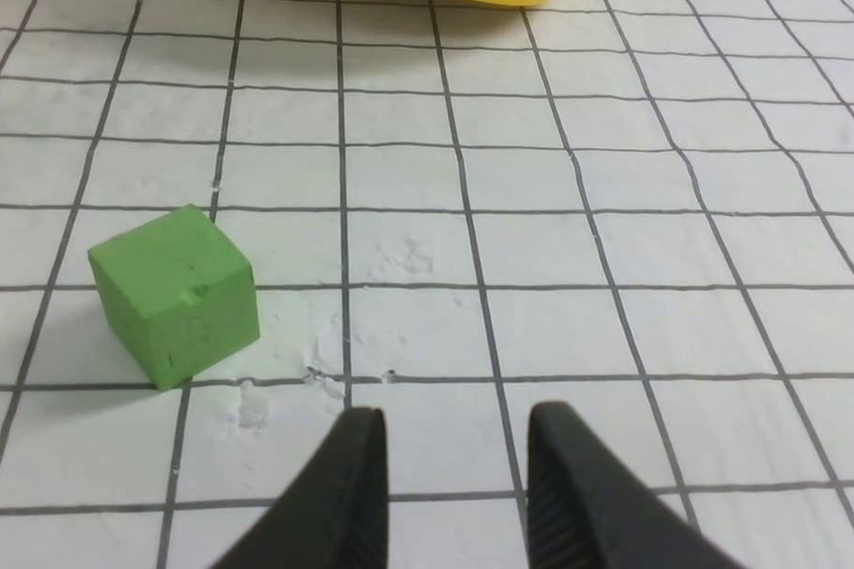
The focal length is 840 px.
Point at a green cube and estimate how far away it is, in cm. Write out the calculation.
Position in the image: (175, 294)
Opposite edges: (141, 225), (217, 361)
Apparent size = sqrt((217 - 141)^2 + (361 - 225)^2) = 156 px
True size ≈ 4.6 cm
Distance from the camera = focal length * true size / apparent size = 840 * 4.6 / 156 = 24.8 cm
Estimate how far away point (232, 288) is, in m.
0.242
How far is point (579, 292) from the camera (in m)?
0.296
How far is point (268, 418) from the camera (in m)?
0.248
